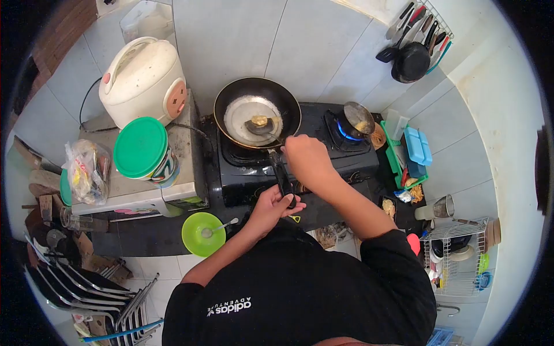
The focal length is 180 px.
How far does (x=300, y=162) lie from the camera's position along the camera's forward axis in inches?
12.59

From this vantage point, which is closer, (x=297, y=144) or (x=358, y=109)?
(x=297, y=144)

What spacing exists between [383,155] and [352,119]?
43.0 centimetres

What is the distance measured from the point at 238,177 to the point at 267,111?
0.864ft

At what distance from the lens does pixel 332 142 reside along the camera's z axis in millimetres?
705

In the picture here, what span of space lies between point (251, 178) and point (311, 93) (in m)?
0.501

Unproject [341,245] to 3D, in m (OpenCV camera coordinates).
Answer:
(0.573, 0.674, 1.437)

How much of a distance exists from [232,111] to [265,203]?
14.86 inches

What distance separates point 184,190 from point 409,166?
1070 mm

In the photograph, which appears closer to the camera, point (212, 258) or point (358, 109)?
point (212, 258)

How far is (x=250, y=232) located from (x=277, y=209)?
7.7 centimetres

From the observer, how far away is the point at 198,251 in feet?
1.828

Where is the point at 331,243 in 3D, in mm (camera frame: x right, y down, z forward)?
(469, 648, 1443)

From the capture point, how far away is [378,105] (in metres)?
0.947

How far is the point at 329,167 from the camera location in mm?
320

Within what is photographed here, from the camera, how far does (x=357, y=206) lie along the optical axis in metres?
0.316

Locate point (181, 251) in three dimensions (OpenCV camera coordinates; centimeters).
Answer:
(-36.1, 29.8, 53.7)

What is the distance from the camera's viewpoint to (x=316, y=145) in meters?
0.331

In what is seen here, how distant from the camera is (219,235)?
1.903ft

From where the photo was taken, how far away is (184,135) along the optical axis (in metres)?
0.407
